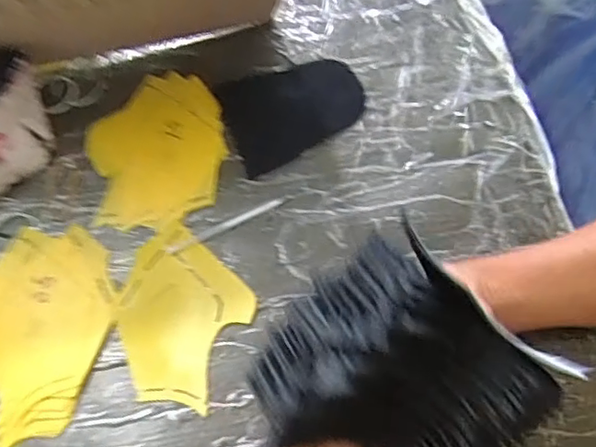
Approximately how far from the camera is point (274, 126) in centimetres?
51.2

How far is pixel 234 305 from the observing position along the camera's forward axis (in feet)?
1.48

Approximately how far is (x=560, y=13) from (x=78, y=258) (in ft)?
2.51

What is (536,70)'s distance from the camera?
0.95 meters

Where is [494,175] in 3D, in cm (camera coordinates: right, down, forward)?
(16.4, -4.0, 48.4)

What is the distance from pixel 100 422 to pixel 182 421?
0.195 ft

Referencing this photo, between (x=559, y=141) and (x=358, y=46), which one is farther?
(x=559, y=141)

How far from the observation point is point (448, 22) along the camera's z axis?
1.830 feet

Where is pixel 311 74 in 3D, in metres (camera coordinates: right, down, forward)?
(0.012, -0.138, 0.534)

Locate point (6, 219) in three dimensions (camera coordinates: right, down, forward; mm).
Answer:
(-241, -3, 480)

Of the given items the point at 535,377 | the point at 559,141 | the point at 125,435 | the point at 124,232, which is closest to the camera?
the point at 535,377

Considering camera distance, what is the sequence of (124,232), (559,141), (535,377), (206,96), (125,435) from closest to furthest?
(535,377)
(125,435)
(124,232)
(206,96)
(559,141)

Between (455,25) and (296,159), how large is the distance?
211 mm

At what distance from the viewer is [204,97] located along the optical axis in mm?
526

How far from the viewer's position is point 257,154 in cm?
50.4

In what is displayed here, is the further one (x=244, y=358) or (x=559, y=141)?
(x=559, y=141)

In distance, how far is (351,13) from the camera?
56.1 centimetres

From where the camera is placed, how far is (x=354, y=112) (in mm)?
516

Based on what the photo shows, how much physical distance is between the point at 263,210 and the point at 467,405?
10.58 inches

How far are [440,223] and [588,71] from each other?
52.6 centimetres

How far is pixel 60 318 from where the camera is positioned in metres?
0.44

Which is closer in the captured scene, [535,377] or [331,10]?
[535,377]

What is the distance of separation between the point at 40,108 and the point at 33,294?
0.534 ft
